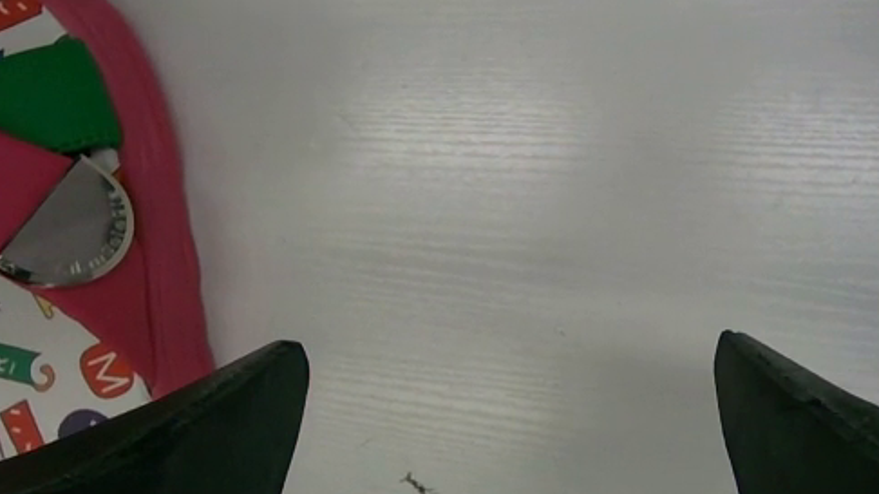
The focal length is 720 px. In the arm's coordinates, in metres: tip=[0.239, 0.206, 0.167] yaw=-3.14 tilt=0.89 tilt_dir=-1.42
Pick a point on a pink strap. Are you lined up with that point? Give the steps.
Pink strap: pixel (0, 174)
Spot straight below the gripper: (587, 309)
Offset right in the image ~ -0.194 m
Offset up in the image ~ 0.051 m
Image right, in the arm's axes = (cos(yaw), sin(yaw)) = (cos(-3.14), sin(-3.14)) = (-1.000, -0.002)
Image up, in the arm's axes = (-sin(yaw), cos(yaw)) = (0.002, -1.000)
Move = offset right * image right + offset up * image up = -0.194 * (-1.000, -0.002) + 0.051 * (0.002, -1.000) = (0.194, -0.051) m
Goal = tip + move = (0.239, 0.206) + (0.194, -0.051) = (0.433, 0.155) m
Distance to move = sqrt(0.194**2 + (-0.051)**2) = 0.201 m
Lined up (within 0.02 m)? 0.201 >= 0.02, so no
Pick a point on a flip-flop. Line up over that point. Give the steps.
Flip-flop: pixel (62, 125)
Spot straight below the gripper: (587, 309)
Offset right in the image ~ -0.190 m
Offset up in the image ~ 0.072 m
Image right, in the arm's axes = (cos(yaw), sin(yaw)) = (cos(-3.14), sin(-3.14)) = (-1.000, -0.002)
Image up, in the arm's axes = (-sin(yaw), cos(yaw)) = (0.002, -1.000)
Move = offset right * image right + offset up * image up = -0.190 * (-1.000, -0.002) + 0.072 * (0.002, -1.000) = (0.190, -0.072) m
Goal = tip + move = (0.239, 0.206) + (0.190, -0.072) = (0.429, 0.134) m
Distance to move = sqrt(0.190**2 + (-0.072)**2) = 0.203 m
Lined up already (within 0.02 m)? 0.203 >= 0.02, so no
